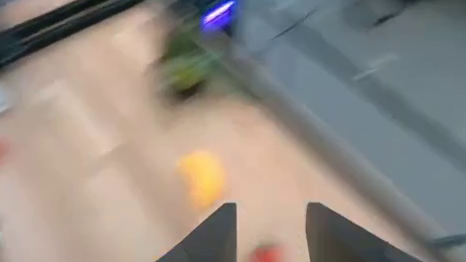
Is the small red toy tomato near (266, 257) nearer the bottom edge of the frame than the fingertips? yes
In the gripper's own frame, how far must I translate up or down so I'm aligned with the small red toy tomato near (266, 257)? 25.4 cm down
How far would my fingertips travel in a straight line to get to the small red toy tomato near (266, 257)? 39.7 cm
